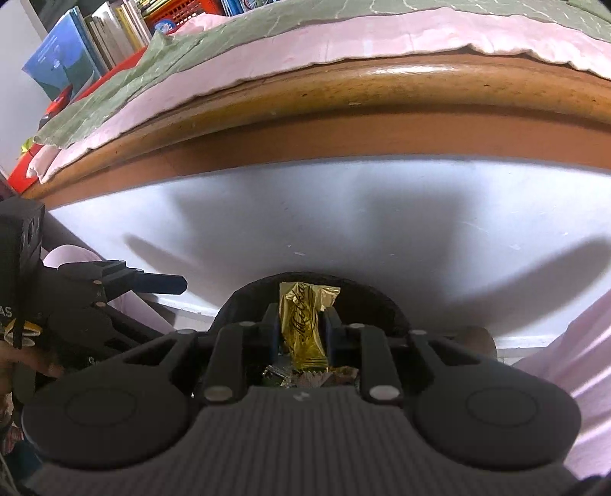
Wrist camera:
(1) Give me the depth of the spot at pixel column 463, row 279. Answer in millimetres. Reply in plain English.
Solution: Along the camera's viewing axis, the spot at pixel column 463, row 279 is 287 mm out.
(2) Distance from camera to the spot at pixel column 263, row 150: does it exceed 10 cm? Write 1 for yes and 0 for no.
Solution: 1
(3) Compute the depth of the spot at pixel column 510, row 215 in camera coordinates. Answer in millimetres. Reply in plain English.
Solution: The camera is separated from the spot at pixel column 510, row 215 by 192 mm.
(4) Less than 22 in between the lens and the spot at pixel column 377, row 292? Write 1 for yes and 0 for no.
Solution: 1
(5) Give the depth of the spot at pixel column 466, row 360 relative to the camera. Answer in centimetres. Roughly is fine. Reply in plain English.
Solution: In camera coordinates, the spot at pixel column 466, row 360 has a depth of 7 cm.
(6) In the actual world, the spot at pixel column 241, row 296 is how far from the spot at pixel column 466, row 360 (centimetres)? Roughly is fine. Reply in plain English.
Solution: The spot at pixel column 466, row 360 lies at a distance from the spot at pixel column 241, row 296 of about 33 cm.
